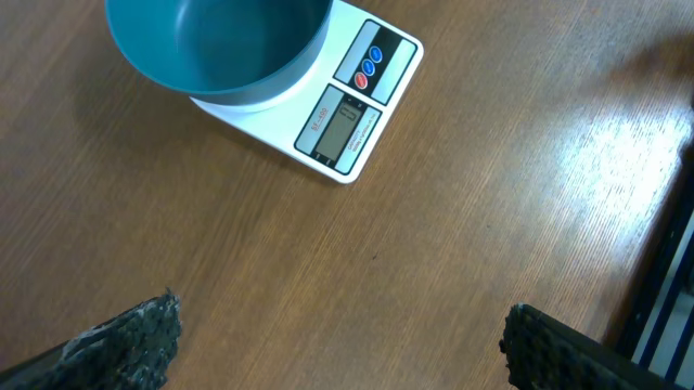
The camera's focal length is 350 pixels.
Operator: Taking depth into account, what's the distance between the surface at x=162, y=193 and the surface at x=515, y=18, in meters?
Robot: 0.383 m
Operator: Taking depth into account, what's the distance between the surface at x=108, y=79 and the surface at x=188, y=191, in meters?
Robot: 0.149 m
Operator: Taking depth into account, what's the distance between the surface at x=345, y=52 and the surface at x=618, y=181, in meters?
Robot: 0.274 m
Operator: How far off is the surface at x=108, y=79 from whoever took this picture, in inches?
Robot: 14.0 in
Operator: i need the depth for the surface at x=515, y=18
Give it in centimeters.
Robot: 34.5 cm
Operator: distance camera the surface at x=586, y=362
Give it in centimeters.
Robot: 6.8 cm
